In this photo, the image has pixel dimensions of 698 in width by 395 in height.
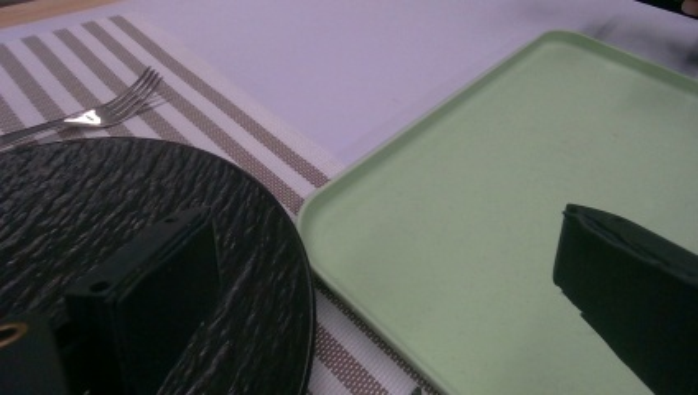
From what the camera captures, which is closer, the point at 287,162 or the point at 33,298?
the point at 33,298

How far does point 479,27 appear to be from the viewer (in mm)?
393

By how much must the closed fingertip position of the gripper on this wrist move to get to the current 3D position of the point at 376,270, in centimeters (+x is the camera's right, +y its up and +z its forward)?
(0.4, -3.0, 7.0)

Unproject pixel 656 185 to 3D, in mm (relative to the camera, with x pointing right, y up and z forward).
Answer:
(214, 9, 247)

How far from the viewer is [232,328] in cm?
14.7

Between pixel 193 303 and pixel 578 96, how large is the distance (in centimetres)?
35.2

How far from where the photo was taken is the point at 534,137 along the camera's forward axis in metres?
0.268

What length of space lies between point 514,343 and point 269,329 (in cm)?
11.3

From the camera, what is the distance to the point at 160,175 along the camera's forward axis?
19.0 centimetres

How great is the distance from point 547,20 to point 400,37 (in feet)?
0.630

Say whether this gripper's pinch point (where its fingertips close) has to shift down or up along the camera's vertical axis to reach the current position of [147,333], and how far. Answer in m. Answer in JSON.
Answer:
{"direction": "down", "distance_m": 0.017}

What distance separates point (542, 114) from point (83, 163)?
318mm

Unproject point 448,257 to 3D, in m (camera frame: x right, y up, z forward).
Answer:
(0.054, -0.032, 0.193)

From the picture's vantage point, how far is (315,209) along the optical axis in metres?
0.196

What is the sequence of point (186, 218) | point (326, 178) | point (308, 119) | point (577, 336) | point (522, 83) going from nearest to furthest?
point (186, 218)
point (577, 336)
point (326, 178)
point (308, 119)
point (522, 83)

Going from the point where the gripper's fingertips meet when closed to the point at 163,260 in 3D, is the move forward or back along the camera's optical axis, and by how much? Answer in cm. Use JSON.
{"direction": "back", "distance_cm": 4.6}

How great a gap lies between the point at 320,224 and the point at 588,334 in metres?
0.144

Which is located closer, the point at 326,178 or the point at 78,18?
the point at 326,178

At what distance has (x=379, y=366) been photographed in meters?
0.156

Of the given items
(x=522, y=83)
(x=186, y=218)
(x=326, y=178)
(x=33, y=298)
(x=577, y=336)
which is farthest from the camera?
(x=522, y=83)

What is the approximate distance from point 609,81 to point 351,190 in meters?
0.293

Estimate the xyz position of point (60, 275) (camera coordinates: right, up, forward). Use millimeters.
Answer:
(-129, -35, 158)

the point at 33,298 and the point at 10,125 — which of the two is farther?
the point at 10,125

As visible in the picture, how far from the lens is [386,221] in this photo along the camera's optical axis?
0.205 meters

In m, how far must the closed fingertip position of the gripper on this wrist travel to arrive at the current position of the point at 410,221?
0.096

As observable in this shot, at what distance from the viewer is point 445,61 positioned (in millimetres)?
335

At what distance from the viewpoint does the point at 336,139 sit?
249mm
